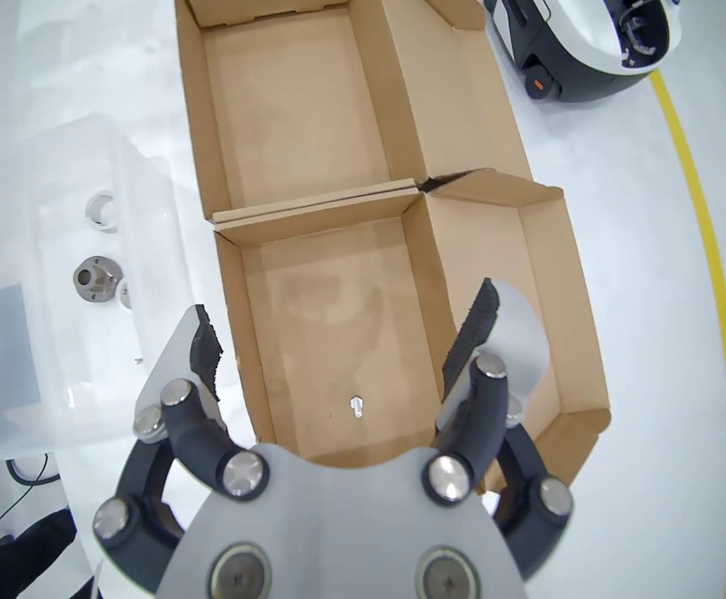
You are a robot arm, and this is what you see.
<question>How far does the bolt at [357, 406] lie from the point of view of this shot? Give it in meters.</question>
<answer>0.32 m.</answer>
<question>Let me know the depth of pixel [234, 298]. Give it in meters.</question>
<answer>0.28 m.</answer>
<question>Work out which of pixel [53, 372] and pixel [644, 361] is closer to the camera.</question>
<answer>Pixel [53, 372].</answer>
